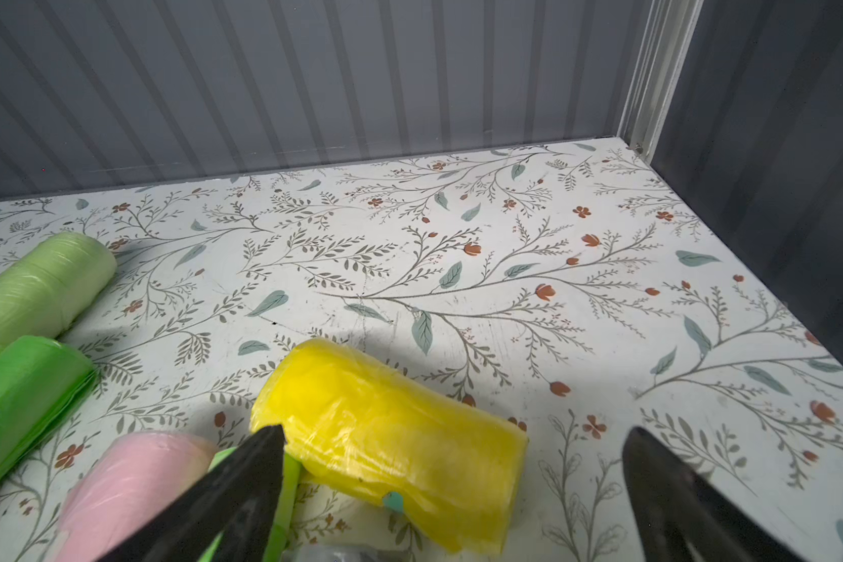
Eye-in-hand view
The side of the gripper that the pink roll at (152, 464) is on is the left.
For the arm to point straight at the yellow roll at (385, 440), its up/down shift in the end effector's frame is 2.0 in down.
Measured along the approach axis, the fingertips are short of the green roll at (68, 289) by 6.0 in.
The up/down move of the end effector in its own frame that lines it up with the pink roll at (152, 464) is 2.2 in down.
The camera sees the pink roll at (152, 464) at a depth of 5.9 in.
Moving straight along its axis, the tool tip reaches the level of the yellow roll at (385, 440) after 1.5 in.
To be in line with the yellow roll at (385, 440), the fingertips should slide 1.3 in to the left.
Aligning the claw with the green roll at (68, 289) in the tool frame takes 11.5 in to the left and 1.9 in down.
